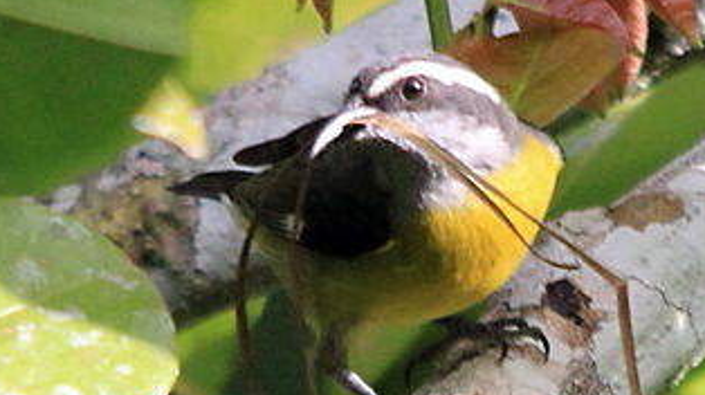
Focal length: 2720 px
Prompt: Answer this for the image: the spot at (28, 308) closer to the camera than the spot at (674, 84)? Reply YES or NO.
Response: YES

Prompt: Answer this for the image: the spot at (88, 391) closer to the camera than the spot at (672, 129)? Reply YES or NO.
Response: YES

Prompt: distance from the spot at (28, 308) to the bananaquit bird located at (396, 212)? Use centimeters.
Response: The distance is about 20.6 cm.

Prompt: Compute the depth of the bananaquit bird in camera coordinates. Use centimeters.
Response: That's 62.0 cm.

